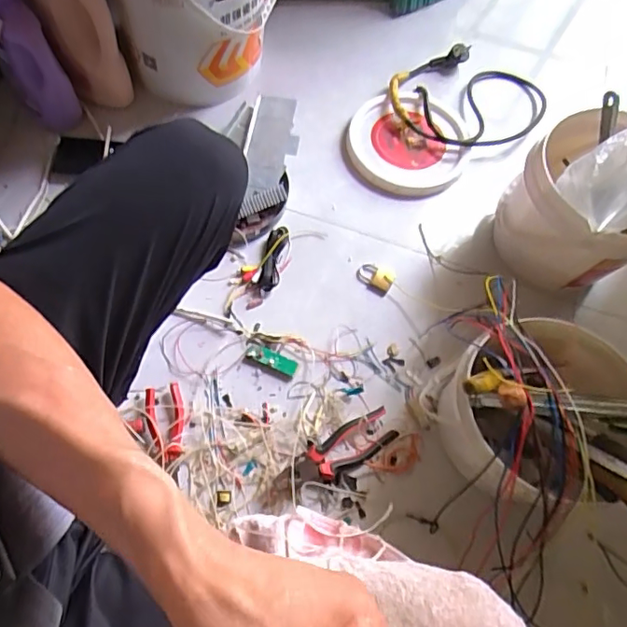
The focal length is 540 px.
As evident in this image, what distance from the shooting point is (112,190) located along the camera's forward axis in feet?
1.48

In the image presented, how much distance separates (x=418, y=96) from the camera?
3.572 feet

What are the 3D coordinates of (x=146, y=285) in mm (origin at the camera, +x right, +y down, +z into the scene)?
(-150, -25, 467)

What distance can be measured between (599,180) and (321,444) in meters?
0.51

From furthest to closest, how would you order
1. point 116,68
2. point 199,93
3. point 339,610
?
point 199,93
point 116,68
point 339,610

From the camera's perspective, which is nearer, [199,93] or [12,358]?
[12,358]

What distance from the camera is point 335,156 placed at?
40.21 inches

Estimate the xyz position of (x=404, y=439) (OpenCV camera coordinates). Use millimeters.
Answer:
(129, 183, 823)

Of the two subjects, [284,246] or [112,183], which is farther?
[284,246]

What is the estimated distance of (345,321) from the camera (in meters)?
0.89

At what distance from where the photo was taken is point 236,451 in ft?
2.58

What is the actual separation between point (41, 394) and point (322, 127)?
2.818 ft

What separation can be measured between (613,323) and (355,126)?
56.8cm

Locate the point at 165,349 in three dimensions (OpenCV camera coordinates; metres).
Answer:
(-0.233, 0.055, 0.830)

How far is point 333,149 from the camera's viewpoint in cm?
102.4

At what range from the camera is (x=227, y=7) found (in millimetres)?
835

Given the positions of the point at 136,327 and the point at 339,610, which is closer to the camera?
the point at 339,610

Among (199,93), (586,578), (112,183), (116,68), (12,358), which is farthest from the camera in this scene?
(199,93)

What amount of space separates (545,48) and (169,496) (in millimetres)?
1933

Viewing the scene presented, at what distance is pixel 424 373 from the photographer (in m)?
0.88

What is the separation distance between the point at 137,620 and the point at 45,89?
833 mm

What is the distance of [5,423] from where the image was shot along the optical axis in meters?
0.28

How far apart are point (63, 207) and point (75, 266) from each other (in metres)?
0.06
